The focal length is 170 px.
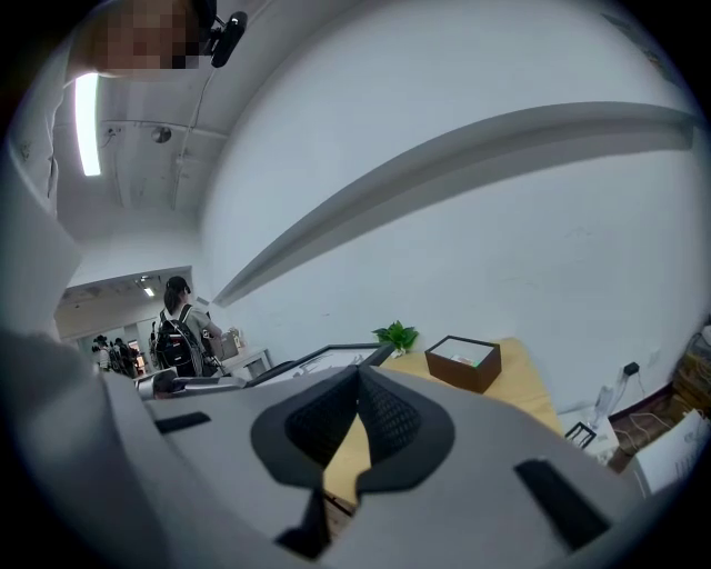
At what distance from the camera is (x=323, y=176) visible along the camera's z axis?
0.660 meters

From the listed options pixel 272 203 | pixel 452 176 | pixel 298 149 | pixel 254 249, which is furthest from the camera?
pixel 254 249

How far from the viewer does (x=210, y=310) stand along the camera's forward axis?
279.6cm

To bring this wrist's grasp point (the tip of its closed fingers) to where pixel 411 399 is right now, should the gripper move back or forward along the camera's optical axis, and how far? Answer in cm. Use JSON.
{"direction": "back", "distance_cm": 4.1}

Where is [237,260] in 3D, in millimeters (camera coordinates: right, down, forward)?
(-1095, -206, 1336)

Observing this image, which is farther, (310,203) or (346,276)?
(346,276)

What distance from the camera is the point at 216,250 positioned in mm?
1753

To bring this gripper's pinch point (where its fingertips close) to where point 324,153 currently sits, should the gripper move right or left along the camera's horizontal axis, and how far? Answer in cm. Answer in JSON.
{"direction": "left", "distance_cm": 13.8}

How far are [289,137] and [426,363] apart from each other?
134.9 cm

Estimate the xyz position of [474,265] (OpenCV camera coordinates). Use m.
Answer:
(0.444, -0.068, 0.556)

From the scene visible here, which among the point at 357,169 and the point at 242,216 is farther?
the point at 242,216

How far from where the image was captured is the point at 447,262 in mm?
613

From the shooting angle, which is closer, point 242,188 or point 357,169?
point 357,169

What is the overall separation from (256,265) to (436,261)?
1368mm

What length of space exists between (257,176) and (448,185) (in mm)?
1218

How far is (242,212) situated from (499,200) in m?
1.636

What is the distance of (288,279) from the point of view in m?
1.184

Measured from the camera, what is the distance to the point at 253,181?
101.1cm

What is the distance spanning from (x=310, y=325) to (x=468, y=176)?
119.7cm

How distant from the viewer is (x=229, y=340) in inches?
63.39

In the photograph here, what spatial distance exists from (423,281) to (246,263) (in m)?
1.319

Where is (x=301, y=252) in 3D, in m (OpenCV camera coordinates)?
(-0.363, -0.198, 1.056)

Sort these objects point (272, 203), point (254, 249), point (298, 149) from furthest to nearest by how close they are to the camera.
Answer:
point (254, 249) > point (272, 203) > point (298, 149)

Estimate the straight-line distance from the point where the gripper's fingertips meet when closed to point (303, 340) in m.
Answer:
1.231

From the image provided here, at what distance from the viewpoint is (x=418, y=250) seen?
667mm

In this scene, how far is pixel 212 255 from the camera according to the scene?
6.207 feet

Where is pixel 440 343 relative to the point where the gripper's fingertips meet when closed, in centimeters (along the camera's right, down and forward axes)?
(30.6, 16.6, 44.1)
